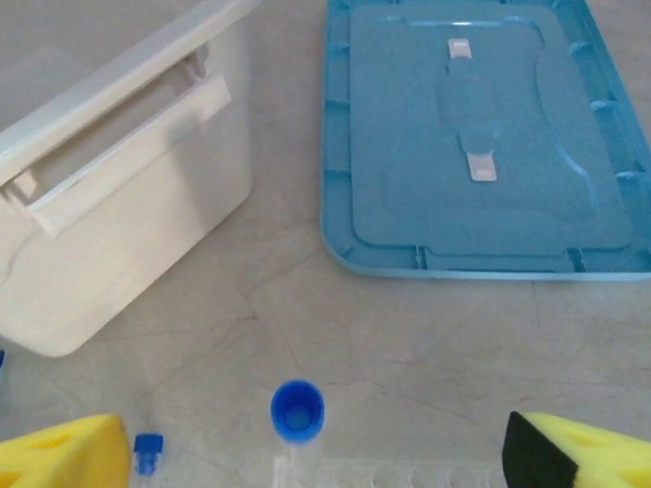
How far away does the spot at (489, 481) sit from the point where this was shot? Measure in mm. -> 272
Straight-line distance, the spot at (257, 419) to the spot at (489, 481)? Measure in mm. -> 134
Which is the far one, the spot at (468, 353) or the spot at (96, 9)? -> spot at (96, 9)
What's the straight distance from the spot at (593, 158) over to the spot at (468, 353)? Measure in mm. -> 193
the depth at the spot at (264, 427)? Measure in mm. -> 286
